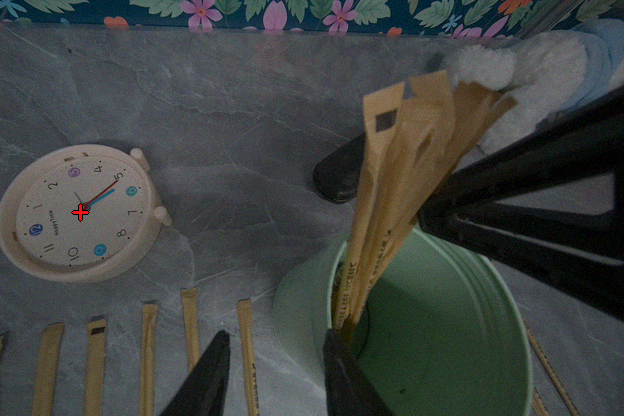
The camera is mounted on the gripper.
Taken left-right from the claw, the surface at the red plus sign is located 18.7 centimetres left.
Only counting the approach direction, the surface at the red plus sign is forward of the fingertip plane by 13.1 centimetres.
